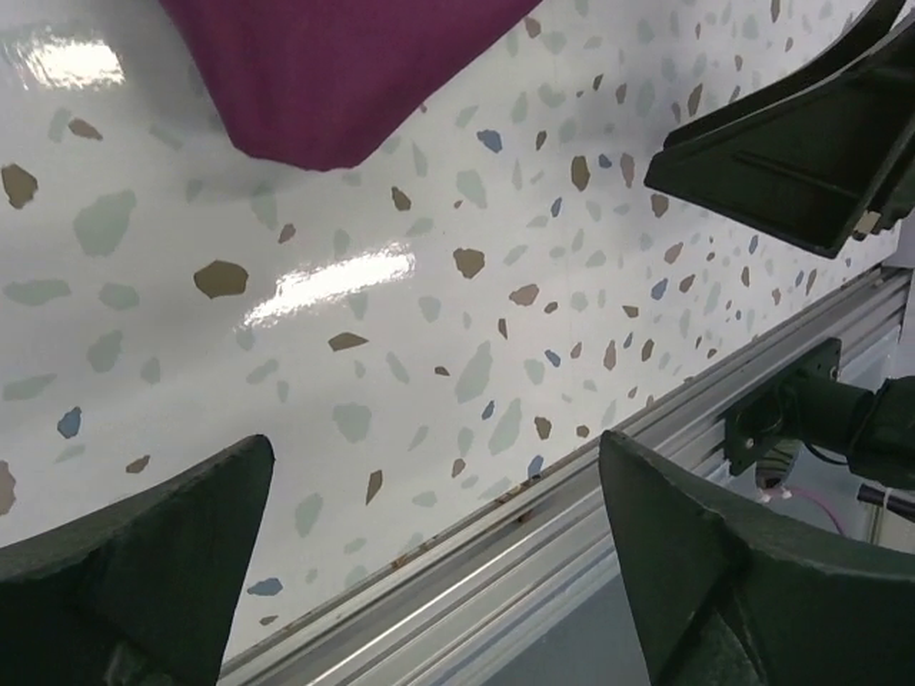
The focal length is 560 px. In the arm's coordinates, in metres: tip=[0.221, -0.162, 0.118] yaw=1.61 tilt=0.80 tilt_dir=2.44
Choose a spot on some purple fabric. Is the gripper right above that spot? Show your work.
Purple fabric: at (312, 79)
Spot straight below the gripper: (296, 345)
Offset right in the image ≈ -0.004 m
Offset up in the image ≈ 0.096 m
Image right, in the arm's axes = (cos(yaw), sin(yaw)) = (cos(1.61), sin(1.61)) = (-0.039, 0.999)
Image up, in the arm's axes = (-sin(yaw), cos(yaw)) = (-0.999, -0.039)
Move = offset right * image right + offset up * image up = -0.004 * (-0.039, 0.999) + 0.096 * (-0.999, -0.039) = (-0.096, -0.008) m
Goal = tip + move = (0.221, -0.162) + (-0.096, -0.008) = (0.125, -0.170) m
Length of the move = sqrt((-0.096)^2 + (-0.008)^2) = 0.096 m
Lined up (within 0.02 m)? 0.096 >= 0.02, so no
